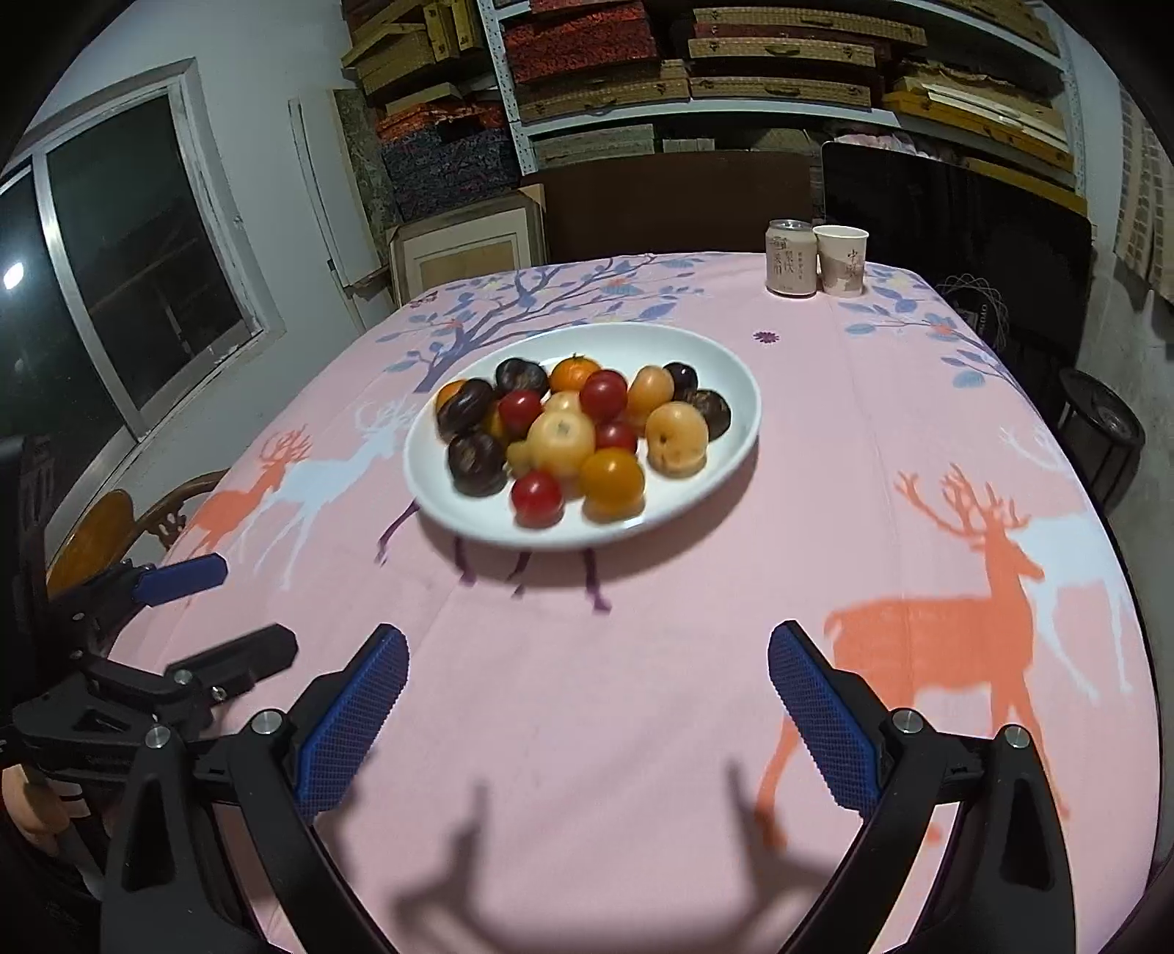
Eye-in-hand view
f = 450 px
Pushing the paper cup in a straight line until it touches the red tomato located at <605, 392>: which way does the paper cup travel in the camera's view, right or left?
left
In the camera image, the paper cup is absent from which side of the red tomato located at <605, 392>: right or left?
left
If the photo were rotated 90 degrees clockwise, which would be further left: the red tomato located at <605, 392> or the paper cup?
the red tomato
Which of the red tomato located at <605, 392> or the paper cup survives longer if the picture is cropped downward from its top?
the red tomato
